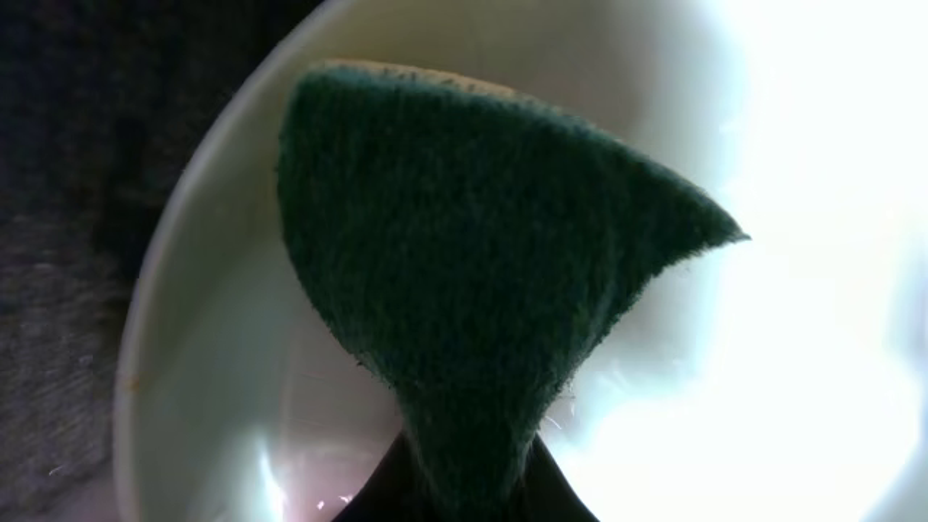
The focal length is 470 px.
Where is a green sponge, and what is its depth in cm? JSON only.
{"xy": [485, 225], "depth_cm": 6.3}
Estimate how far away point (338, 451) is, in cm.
9.6
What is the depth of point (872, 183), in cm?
10.7
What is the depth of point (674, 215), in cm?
6.7
